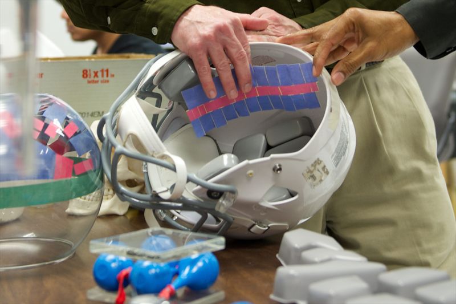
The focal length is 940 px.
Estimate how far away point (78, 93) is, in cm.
151.2
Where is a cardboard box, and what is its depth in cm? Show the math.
Location: (89, 80)
Edges: (39, 87), (153, 56)
Apparent size = √((153 - 39)² + (87 - 56)²) = 118 px
Actual size ≈ 19.0 cm
Distance = focal length · actual size / apparent size = 940 · 19.0 / 118 = 151.4 cm
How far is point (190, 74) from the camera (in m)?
1.11
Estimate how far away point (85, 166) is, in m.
1.06
